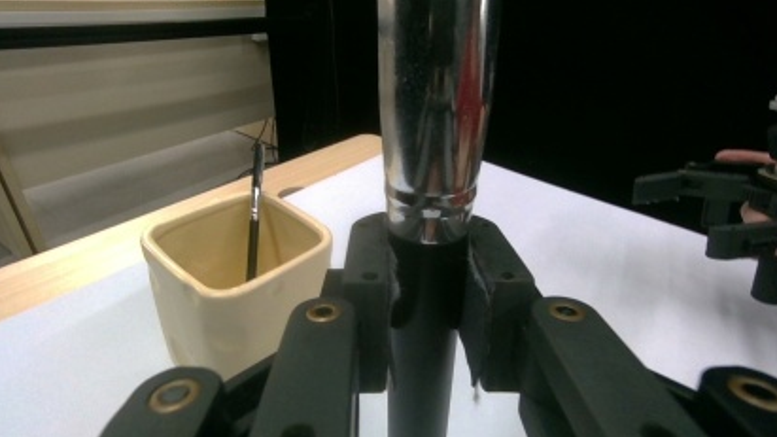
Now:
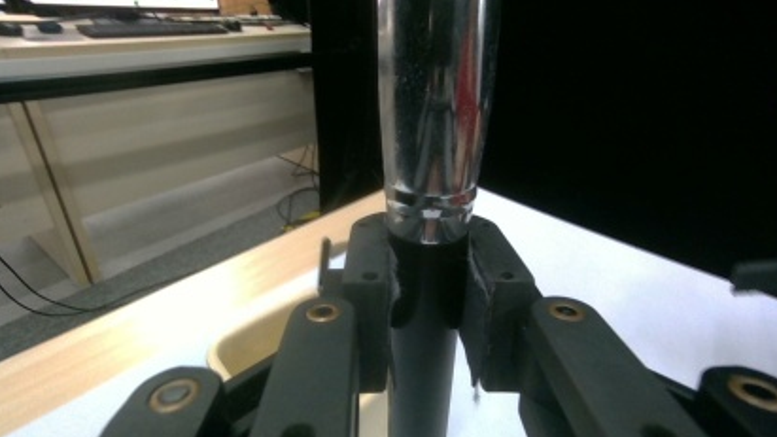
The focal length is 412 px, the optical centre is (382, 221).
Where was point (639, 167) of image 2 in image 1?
[580, 130]
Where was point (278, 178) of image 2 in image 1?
[237, 153]
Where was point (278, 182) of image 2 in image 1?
[237, 157]
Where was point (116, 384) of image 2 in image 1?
[59, 305]
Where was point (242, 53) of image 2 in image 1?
[192, 18]
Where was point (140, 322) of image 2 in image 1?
[85, 257]
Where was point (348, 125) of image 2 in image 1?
[305, 95]
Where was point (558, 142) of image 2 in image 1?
[507, 108]
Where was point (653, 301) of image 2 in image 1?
[576, 233]
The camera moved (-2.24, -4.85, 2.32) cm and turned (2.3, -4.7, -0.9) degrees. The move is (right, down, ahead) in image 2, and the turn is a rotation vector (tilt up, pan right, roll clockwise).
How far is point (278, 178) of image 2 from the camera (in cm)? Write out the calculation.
Same point in image 1: (237, 153)
Lens distortion: small
Without the rotation = (237, 153) rotated by (-2.3, 4.7, 0.9) degrees = (276, 169)
Disparity in y = 169 − 178 = -9 px, too small to triangulate
Estimated depth ≈ 204.7 cm
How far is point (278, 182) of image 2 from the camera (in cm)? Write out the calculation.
Same point in image 1: (237, 157)
Lens distortion: small
Without the rotation = (237, 157) rotated by (-2.3, 4.7, 0.9) degrees = (276, 173)
Disparity in y = 173 − 182 = -9 px, too small to triangulate
Estimated depth ≈ 204.3 cm
